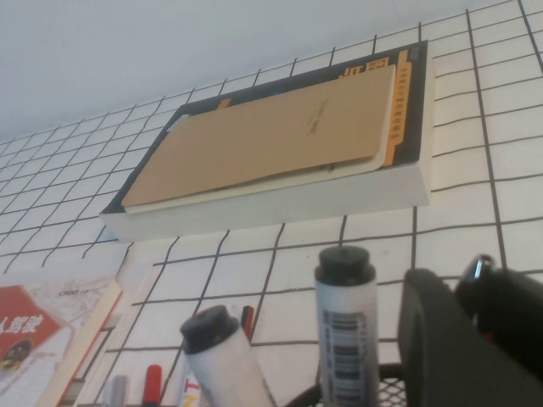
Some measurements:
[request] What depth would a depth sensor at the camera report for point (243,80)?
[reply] 637 millimetres
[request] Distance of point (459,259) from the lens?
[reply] 294 millimetres
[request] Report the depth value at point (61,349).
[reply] 340 millimetres
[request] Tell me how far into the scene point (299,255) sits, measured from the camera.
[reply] 348 millimetres
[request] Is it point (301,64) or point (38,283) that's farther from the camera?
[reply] point (301,64)
